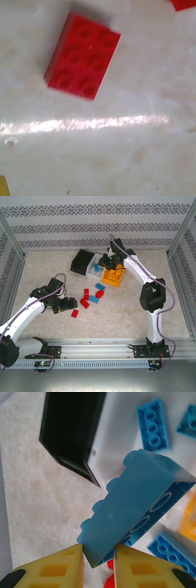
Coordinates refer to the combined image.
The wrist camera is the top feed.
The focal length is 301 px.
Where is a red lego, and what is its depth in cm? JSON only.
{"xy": [82, 56], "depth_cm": 18.4}
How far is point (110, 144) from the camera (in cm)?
23.5
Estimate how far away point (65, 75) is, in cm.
18.3
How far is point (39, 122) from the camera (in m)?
0.207
